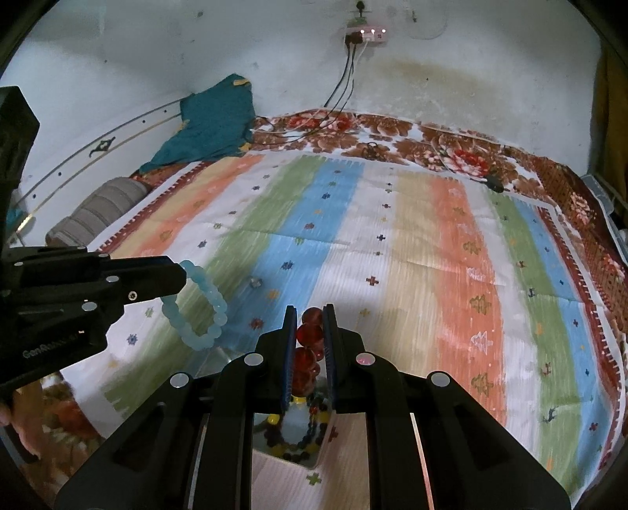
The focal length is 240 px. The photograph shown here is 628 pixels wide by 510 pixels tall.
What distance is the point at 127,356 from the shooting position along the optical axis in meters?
0.267

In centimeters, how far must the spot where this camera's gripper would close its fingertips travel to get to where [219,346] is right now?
23.0

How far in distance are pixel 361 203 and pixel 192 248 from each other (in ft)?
1.228

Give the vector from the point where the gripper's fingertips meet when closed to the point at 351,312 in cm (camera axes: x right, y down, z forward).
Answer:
(5.2, 4.2, 20.2)

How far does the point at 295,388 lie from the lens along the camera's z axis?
0.115m

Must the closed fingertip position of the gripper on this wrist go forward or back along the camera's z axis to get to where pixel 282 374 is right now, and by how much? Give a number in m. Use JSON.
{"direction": "back", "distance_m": 0.055}

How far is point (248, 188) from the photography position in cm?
60.7

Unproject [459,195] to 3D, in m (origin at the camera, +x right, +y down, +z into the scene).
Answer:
(0.392, -0.163, 0.549)

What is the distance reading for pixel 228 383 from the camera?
0.065 metres

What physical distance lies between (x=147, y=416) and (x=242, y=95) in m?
1.223

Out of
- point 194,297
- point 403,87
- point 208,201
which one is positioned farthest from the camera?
point 403,87

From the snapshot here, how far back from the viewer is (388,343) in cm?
29.3

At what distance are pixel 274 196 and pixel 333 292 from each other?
0.312 m

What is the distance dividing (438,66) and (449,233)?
2.410 ft

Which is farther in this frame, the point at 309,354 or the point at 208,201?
the point at 208,201

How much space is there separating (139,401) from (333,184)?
0.602m

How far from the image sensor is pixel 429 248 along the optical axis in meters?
0.411

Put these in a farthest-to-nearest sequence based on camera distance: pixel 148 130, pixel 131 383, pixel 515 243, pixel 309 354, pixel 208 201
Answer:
pixel 148 130 > pixel 208 201 > pixel 515 243 > pixel 131 383 > pixel 309 354

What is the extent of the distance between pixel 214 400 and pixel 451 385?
0.241ft

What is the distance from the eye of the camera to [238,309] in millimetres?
344

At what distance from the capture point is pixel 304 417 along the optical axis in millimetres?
226

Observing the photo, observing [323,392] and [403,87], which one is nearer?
[323,392]

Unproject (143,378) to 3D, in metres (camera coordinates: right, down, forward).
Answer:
(-0.240, 0.172, 0.246)

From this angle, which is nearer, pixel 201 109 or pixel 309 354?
pixel 309 354

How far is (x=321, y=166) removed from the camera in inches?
26.60

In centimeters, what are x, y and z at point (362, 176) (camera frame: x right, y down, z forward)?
(13.4, -21.6, 62.0)

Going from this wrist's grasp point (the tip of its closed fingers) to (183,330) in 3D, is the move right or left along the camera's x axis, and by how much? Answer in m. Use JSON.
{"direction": "left", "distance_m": 0.075}
